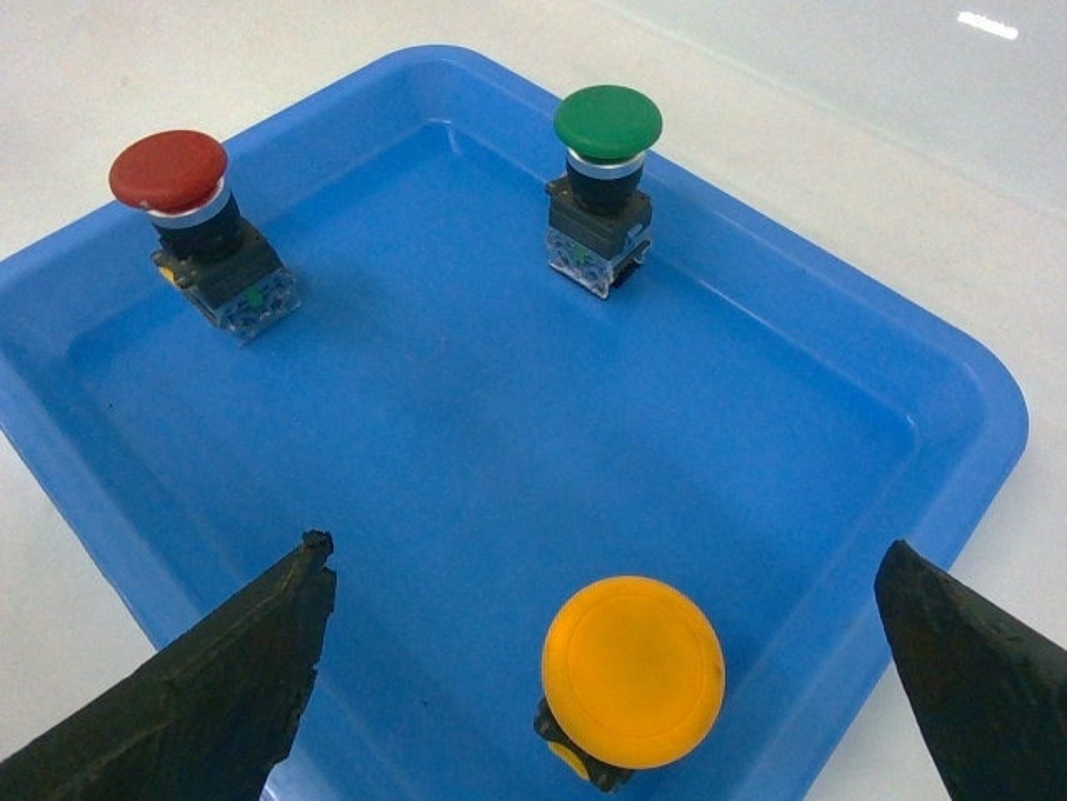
how wide is the yellow button at [632, 673], more than 5 centimetres? -> No.
Could you tell me how far apart the yellow button at [632, 673] and the blue box at [934, 357] really are, in cm? Number only. -> 17.3
